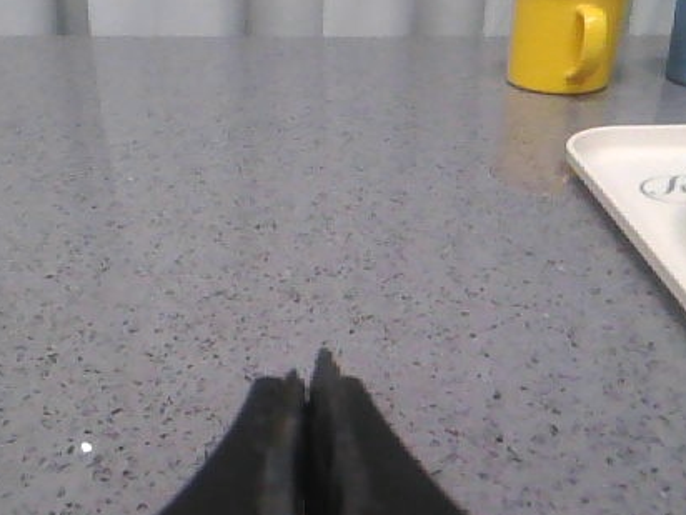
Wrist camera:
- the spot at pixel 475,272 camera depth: 320 mm
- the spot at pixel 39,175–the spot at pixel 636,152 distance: 309 mm
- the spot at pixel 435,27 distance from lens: 711 mm
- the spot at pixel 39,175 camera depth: 405 mm
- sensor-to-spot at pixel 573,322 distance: 289 mm
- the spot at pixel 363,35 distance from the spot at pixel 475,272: 432 mm
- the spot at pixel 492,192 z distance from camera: 395 mm
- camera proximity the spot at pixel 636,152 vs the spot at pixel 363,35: The spot at pixel 636,152
